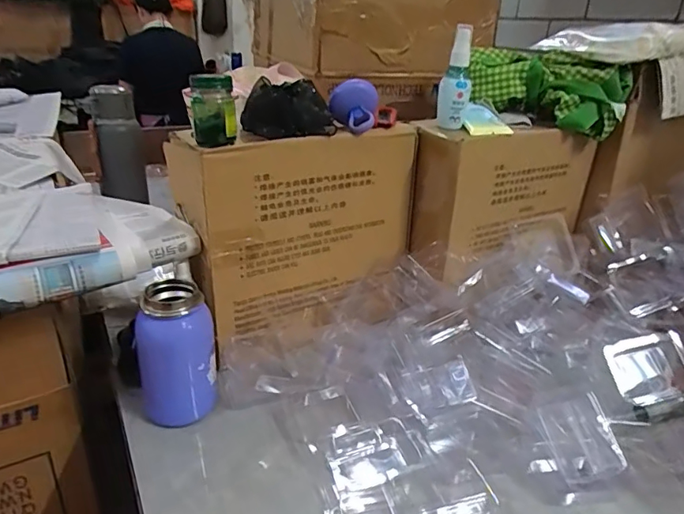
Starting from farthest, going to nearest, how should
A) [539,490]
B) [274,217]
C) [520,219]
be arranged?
[520,219]
[274,217]
[539,490]

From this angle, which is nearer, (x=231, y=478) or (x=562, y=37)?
(x=231, y=478)

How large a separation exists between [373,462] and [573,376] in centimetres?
26.3

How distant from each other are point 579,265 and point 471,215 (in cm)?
15.8

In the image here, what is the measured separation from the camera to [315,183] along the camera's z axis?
23.05 inches

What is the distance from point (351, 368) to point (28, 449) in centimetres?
39.9

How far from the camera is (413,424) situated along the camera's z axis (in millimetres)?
517

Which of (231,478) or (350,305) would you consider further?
(350,305)

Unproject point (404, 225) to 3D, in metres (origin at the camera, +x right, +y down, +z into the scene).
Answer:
(0.084, -0.042, 0.676)

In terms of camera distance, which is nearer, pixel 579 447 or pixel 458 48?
pixel 579 447

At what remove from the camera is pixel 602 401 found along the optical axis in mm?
554

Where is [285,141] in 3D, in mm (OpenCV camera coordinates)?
(-62, -126, 550)

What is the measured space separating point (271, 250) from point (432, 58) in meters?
0.472

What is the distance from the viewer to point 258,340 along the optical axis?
24.06 inches

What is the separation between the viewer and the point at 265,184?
1.804 ft

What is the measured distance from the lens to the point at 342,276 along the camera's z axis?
0.662m

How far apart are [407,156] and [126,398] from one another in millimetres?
442

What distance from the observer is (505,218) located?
697 millimetres

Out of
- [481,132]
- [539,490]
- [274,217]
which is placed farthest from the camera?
[481,132]

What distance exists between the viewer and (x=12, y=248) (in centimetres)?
47.0

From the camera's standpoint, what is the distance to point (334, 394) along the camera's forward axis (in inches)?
21.56

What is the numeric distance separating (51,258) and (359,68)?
554 millimetres

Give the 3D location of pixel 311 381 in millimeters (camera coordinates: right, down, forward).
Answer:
(-35, 142, 573)
